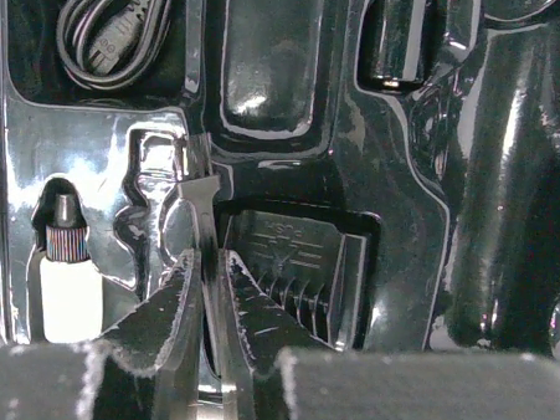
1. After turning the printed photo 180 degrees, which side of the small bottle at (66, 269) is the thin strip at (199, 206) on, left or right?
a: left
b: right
a
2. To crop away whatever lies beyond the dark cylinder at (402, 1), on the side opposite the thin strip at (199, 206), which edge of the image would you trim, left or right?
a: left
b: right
b
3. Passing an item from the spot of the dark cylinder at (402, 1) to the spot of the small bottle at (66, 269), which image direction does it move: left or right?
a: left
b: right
a
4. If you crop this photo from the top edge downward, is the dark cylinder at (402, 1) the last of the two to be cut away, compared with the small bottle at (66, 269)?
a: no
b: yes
a
